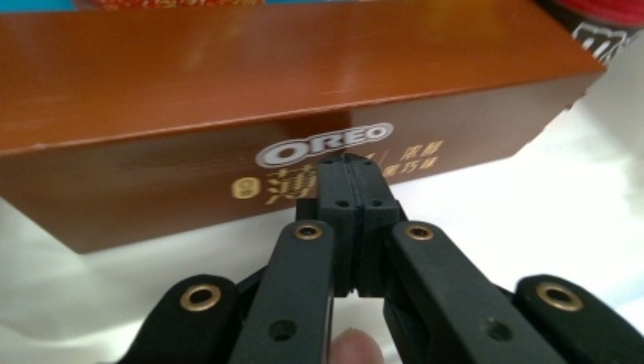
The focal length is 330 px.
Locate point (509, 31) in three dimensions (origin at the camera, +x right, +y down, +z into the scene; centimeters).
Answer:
(6.8, -5.5, 11.9)

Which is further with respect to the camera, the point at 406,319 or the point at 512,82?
the point at 512,82

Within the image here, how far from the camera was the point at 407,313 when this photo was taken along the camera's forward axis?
71mm

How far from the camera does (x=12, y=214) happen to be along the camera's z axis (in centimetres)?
10.9

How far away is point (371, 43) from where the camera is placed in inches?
4.01

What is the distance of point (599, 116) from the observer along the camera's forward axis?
0.184 m

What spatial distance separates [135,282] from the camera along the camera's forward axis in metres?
0.105

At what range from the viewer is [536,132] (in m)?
0.146

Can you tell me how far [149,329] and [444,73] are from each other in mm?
105

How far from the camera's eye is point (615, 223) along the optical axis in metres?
0.149

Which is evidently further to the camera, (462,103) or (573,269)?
(573,269)

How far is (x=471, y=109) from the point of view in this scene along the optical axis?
0.349ft

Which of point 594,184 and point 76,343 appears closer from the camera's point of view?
point 76,343

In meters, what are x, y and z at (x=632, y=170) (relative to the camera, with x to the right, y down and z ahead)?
(0.160, -0.006, 0.168)

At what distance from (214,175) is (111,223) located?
3.1 cm

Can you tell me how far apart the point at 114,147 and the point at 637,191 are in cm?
22.0

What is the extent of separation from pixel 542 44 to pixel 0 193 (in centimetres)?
16.5
